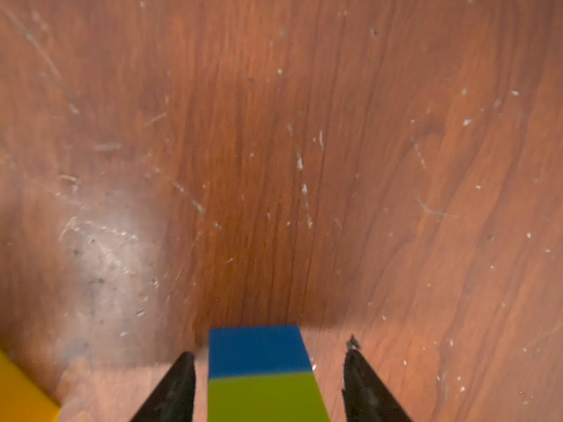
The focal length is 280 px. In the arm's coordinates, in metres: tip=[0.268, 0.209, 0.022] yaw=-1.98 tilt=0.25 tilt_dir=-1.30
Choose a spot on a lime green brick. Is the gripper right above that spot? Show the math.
Lime green brick: at (267, 416)
Where the gripper would land: (273, 346)
Error right in the picture ~ -0.008 m
Error up in the picture ~ 0.010 m (as if seen from straight overhead; perspective puts the point's pixel below the landing spot)
Picture right, in the arm's axes = (cos(yaw), sin(yaw)) = (cos(-1.98), sin(-1.98)) = (-0.398, -0.917)
Picture up, in the arm's axes = (-sin(yaw), cos(yaw)) = (0.917, -0.398)
Move = error right * picture right + error up * picture up = -0.008 * (-0.398, -0.917) + 0.010 * (0.917, -0.398) = (0.012, 0.003) m
Target = tip + move = (0.268, 0.209) + (0.012, 0.003) = (0.280, 0.212) m
Distance to move = sqrt(0.012**2 + 0.003**2) = 0.012 m
Lined up (within 0.02 m)? 0.012 < 0.02, so yes
